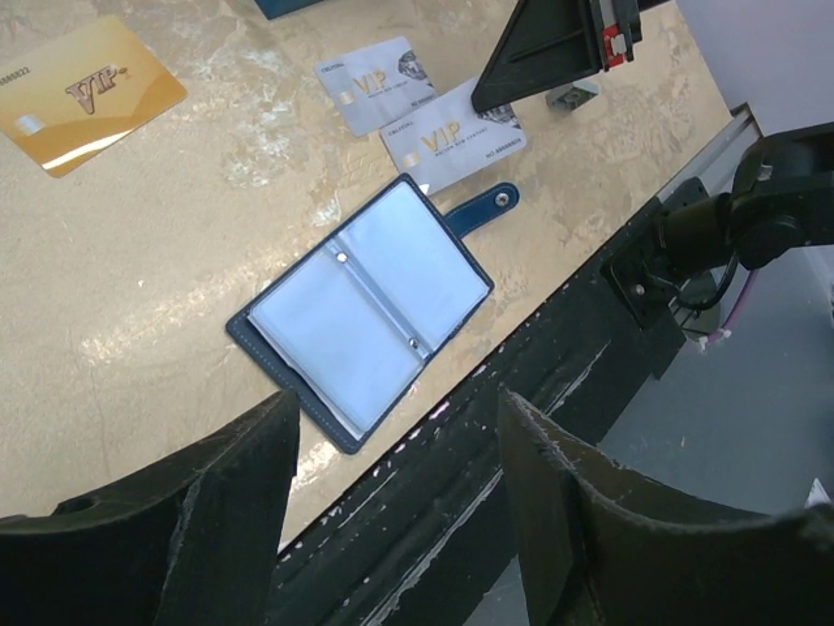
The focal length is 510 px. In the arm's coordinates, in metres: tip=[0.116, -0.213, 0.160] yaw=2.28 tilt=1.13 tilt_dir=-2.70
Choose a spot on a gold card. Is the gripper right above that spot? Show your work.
Gold card: at (85, 90)
Going straight down, the gripper lands at: (271, 414)
Error right in the image ≈ -0.105 m
Error up in the image ≈ 0.160 m
Image right, in the arm's axes = (cos(yaw), sin(yaw)) = (cos(2.28), sin(2.28)) = (-0.651, 0.759)
Image up, in the arm's axes = (-sin(yaw), cos(yaw)) = (-0.759, -0.651)
Move = error right * image right + error up * image up = -0.105 * (-0.651, 0.759) + 0.160 * (-0.759, -0.651) = (-0.053, -0.184) m
New position = tip + move = (0.116, -0.213) + (-0.053, -0.184) = (0.063, -0.397) m
Distance to move = sqrt((-0.053)^2 + (-0.184)^2) = 0.191 m
Lined up (within 0.02 m)? 0.191 >= 0.02, so no
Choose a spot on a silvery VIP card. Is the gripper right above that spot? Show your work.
Silvery VIP card: at (378, 84)
Going straight down, the gripper lands at: (271, 414)
Error right in the image ≈ 0.059 m
Error up in the image ≈ 0.226 m
Image right, in the arm's axes = (cos(yaw), sin(yaw)) = (cos(2.28), sin(2.28)) = (-0.651, 0.759)
Image up, in the arm's axes = (-sin(yaw), cos(yaw)) = (-0.759, -0.651)
Move = error right * image right + error up * image up = 0.059 * (-0.651, 0.759) + 0.226 * (-0.759, -0.651) = (-0.210, -0.102) m
New position = tip + move = (0.116, -0.213) + (-0.210, -0.102) = (-0.094, -0.315) m
Distance to move = sqrt((-0.210)^2 + (-0.102)^2) = 0.233 m
Lined up (within 0.02 m)? 0.233 >= 0.02, so no
